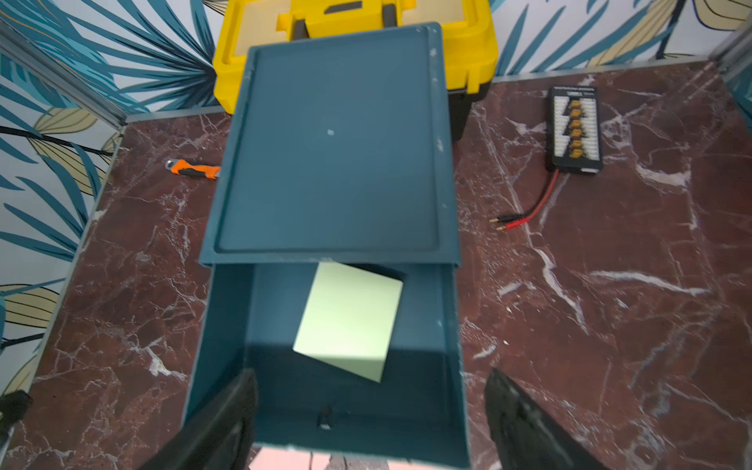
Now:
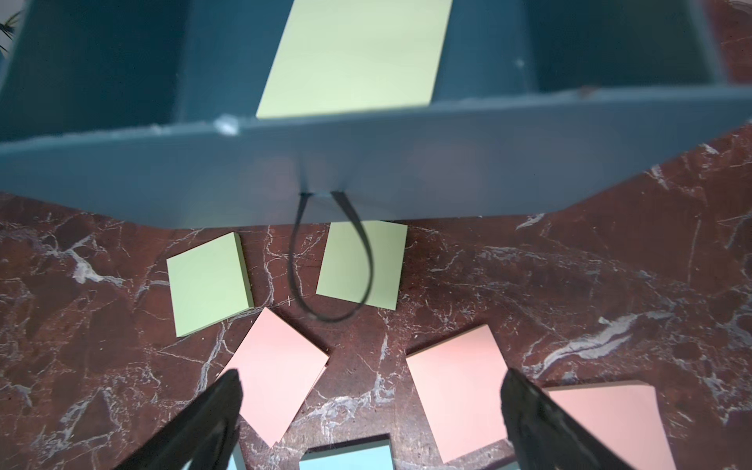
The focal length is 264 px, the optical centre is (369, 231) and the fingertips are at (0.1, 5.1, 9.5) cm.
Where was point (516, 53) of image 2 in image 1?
[438, 317]
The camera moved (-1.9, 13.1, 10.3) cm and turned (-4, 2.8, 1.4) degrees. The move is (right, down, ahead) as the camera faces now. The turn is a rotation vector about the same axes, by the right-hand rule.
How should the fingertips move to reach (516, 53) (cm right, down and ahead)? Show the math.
Match in image 1: (438, 317)
Lens distortion: small, but non-square pixels can throw off triangulation
Depth by eye ≈ 12.6 cm
Right of the camera ≈ 7.1 cm
Down from the camera ≈ -7.9 cm
Offset = (right, down, depth) - fingertips = (7.1, -7.9, 12.6) - (0.1, 5.1, 9.5) = (7.0, -13.0, 3.1) cm
If I closed now, would that point be between the fingertips? no
